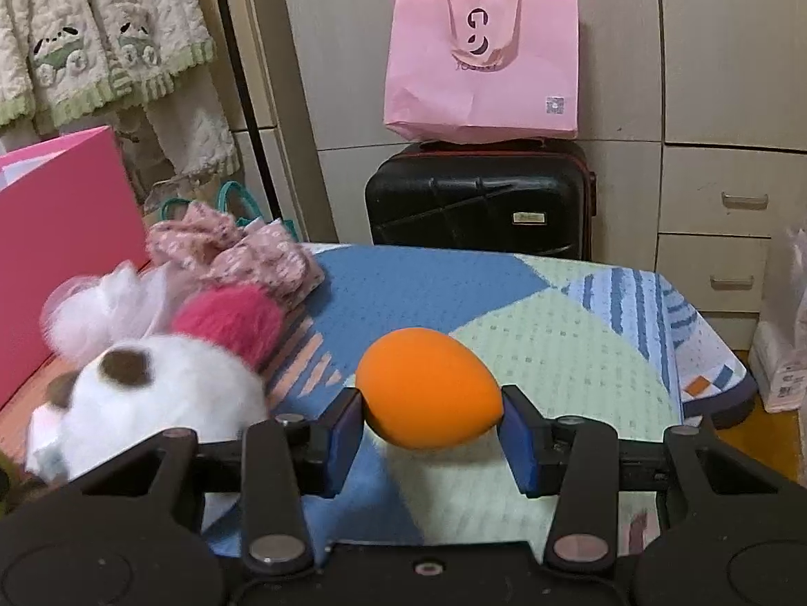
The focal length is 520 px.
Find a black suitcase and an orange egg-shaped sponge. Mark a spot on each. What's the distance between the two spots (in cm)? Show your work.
Black suitcase: at (525, 196), depth: about 74.9 cm
Orange egg-shaped sponge: at (429, 393), depth: about 13.7 cm
Gap in the image plane: about 21.4 cm
Depth gap = 74.9 - 13.7 = 61.2 cm
Total distance = sqrt(gap in the image plane^2 + depth gap^2) = sqrt(21.4^2 + 61.2^2) = 64.8 cm
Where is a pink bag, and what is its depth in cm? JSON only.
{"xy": [483, 56], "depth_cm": 75.4}
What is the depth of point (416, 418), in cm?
13.6
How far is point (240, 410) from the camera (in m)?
0.150
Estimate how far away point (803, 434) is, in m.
0.821
